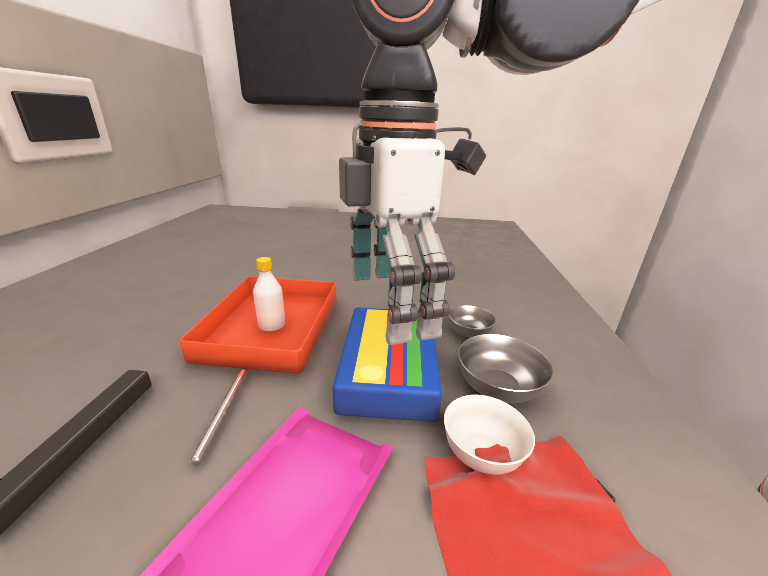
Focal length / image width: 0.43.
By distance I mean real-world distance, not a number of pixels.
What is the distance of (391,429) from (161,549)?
0.290m

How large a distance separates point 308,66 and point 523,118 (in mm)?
1065

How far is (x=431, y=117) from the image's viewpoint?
263 millimetres

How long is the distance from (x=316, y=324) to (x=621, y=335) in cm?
225.9

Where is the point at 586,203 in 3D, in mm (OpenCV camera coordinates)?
(1095, -457, 1873)

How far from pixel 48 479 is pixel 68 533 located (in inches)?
3.04

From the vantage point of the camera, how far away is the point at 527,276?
102.7 centimetres

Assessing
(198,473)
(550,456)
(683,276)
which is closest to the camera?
(198,473)

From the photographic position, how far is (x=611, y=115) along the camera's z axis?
1686 millimetres

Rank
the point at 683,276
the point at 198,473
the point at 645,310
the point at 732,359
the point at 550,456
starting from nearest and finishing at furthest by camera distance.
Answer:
the point at 198,473
the point at 550,456
the point at 732,359
the point at 683,276
the point at 645,310

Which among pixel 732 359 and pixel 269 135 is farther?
pixel 269 135

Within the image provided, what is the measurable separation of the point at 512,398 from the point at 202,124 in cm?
183.8

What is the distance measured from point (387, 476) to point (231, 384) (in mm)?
305

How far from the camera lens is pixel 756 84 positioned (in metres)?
1.430

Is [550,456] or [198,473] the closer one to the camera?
[198,473]

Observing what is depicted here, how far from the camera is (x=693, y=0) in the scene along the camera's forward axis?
1.475 m

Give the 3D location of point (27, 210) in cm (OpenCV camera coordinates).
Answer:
(-97.1, -21.1, 94.3)

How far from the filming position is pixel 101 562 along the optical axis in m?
0.347

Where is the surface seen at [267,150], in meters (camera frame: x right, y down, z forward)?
(-0.644, -0.760, 1.915)

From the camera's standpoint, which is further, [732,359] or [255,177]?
[255,177]

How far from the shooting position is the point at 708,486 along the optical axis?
1.450 ft

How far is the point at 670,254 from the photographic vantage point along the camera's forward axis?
183.8 centimetres

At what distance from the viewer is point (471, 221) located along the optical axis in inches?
61.76
